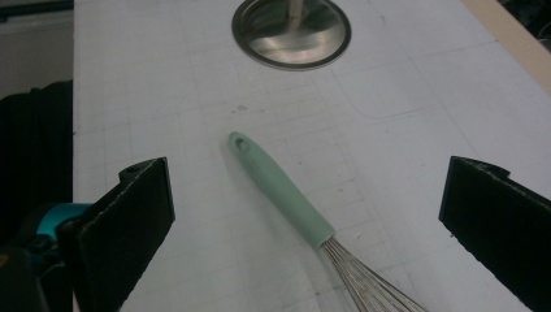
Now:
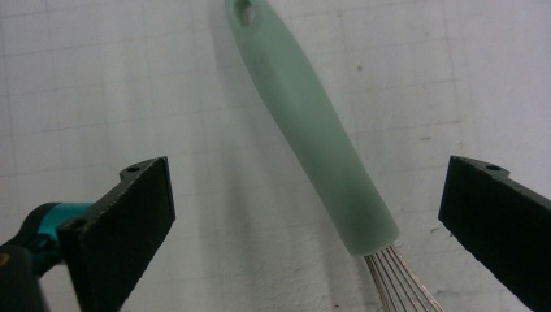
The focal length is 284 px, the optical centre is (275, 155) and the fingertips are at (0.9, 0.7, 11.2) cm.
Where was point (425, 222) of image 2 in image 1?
[353, 233]
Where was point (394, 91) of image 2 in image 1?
[319, 170]
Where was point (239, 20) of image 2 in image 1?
[238, 148]
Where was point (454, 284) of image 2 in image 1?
[378, 265]
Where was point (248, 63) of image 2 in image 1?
[245, 166]
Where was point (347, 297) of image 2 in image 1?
[322, 286]
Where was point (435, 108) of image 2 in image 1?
[341, 175]
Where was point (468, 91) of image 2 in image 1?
[354, 165]
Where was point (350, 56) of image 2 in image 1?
[294, 158]
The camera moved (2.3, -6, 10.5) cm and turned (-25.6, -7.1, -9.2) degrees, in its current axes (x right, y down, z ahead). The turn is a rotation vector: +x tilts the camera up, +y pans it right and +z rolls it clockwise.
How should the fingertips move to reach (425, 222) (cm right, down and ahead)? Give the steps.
Match in image 1: (353, 233)
Lens distortion: small
With the camera's turn undone = (353, 233) rotated by (25.6, 7.1, 9.2) degrees = (386, 119)
Shift in y = 119 - 222 = -103 px
Pixels from centre = 119 - 155 = -36 px
Depth = (focal length * move down - pixels from centre * move ahead) / shift = (284 * (-6) - (-36) * 10.5) / (-103) = (-1704 - (-378)) / (-103) = -1326 / (-103) = 12.9 cm
Right of the camera: about 7.0 cm
Down from the camera: about 3.1 cm
Offset = (right, down, depth) - fingertips = (7.0, 3.1, 12.9) - (0.9, 0.7, 11.2) = (6.1, 2.4, 1.7) cm
Would the fingertips close on that exact spot? no
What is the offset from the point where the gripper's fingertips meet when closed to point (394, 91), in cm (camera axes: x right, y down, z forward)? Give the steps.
Match in image 1: (319, 170)
Lens distortion: small
With the camera's turn undone = (319, 170) rotated by (25.6, 7.1, 9.2) degrees = (369, 47)
Shift in y = 47 - 91 = -44 px
Pixels from centre = 47 - 155 = -108 px
Depth = (focal length * move down - pixels from centre * move ahead) / shift = (284 * (-6) - (-108) * 10.5) / (-44) = (-1704 - (-1134)) / (-44) = -570 / (-44) = 13.0 cm
Right of the camera = (x - centre x) * depth / focal length = (394 - 275) * 13.0 / 284 = 5.4 cm
Down from the camera = (y - centre y) * depth / focal length = (91 - 155) * 13.0 / 284 = -2.9 cm
Offset = (right, down, depth) - fingertips = (5.4, -2.9, 13.0) - (0.9, 0.7, 11.2) = (4.5, -3.6, 1.8) cm
Would the fingertips close on that exact spot? no
